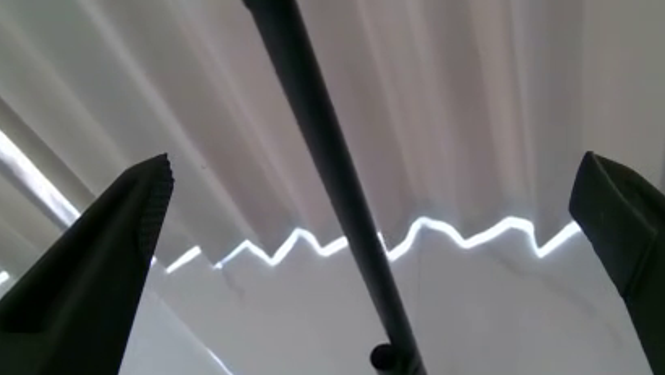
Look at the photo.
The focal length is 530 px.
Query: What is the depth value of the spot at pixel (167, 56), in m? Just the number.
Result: 1.01
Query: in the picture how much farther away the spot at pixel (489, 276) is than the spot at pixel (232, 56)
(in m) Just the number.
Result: 0.28
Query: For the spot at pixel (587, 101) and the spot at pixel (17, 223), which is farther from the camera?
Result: spot at pixel (17, 223)
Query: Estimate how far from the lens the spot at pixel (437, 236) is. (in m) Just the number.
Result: 1.37
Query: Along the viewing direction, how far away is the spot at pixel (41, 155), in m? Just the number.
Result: 1.21
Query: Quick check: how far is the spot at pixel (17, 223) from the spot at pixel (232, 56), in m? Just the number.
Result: 0.86
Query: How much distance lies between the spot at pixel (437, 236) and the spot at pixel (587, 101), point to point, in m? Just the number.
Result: 0.52
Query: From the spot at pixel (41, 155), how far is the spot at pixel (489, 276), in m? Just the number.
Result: 1.10
